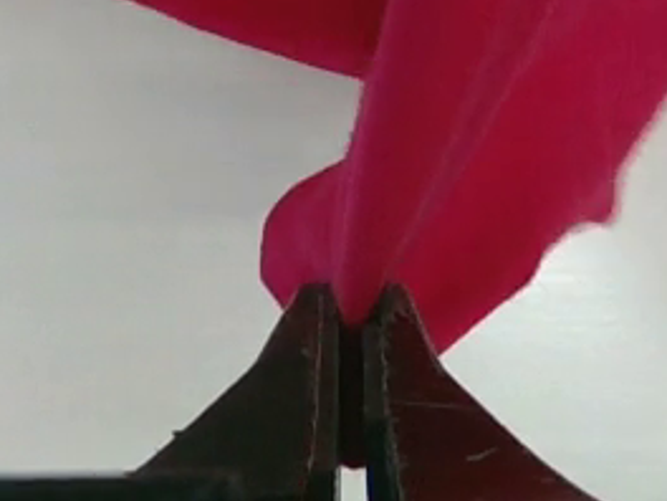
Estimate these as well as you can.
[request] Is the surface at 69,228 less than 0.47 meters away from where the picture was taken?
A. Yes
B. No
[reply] A
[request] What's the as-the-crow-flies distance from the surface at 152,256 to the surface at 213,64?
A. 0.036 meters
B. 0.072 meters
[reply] B
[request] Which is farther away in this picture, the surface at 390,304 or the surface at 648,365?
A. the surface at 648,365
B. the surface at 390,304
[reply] A
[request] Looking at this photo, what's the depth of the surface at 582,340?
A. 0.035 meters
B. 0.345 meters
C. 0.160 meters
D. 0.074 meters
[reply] B
